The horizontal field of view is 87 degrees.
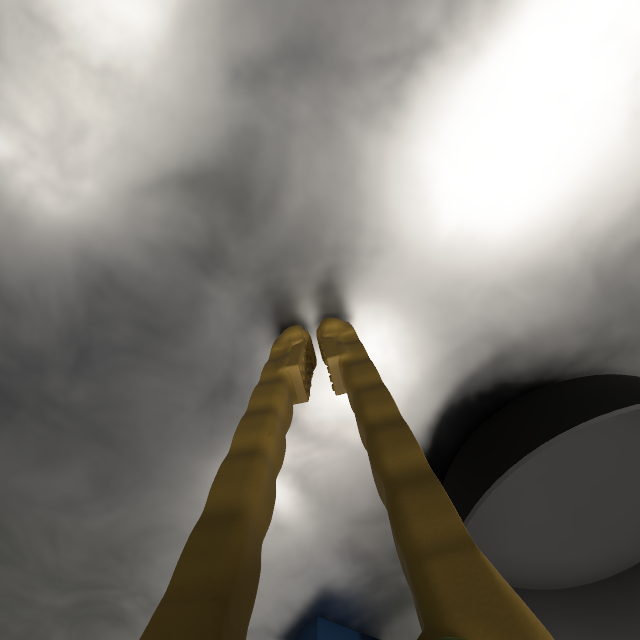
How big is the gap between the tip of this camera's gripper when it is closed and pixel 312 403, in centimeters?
3.7

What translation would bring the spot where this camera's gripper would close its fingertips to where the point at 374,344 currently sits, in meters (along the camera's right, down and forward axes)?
(0.031, -0.001, 0.005)

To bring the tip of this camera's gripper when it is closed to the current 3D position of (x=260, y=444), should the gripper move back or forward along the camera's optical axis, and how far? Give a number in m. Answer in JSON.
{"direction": "back", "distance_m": 0.076}

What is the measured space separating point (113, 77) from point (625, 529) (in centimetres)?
37.4

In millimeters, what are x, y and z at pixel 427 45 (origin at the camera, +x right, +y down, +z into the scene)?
(44, -112, 138)

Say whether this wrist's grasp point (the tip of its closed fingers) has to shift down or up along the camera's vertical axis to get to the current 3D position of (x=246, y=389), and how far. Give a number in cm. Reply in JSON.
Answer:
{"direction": "down", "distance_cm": 2.4}

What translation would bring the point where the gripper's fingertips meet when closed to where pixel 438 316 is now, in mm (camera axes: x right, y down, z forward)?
(63, -15, 1)

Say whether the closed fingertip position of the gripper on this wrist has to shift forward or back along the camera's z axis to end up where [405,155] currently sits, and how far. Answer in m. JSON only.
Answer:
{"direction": "back", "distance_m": 0.023}

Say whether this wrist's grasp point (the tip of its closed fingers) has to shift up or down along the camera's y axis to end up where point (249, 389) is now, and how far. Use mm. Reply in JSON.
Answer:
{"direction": "down", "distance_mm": 24}

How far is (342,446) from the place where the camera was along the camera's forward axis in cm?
19.8

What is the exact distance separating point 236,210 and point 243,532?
0.129 metres

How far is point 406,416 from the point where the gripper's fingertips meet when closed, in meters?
0.069

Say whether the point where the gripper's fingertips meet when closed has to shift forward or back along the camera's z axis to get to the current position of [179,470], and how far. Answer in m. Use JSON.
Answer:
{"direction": "forward", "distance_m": 0.028}

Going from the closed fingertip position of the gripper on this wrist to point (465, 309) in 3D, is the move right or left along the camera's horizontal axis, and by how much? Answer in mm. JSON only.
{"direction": "right", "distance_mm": 76}

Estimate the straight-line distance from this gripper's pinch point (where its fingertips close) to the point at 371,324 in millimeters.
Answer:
31

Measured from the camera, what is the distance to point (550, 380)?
188mm

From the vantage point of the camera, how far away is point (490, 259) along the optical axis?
0.544 ft

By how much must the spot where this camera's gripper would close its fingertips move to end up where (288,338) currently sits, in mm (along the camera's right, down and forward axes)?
(-13, -5, -12)

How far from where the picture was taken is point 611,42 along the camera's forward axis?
0.139 m

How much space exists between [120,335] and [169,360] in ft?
0.089
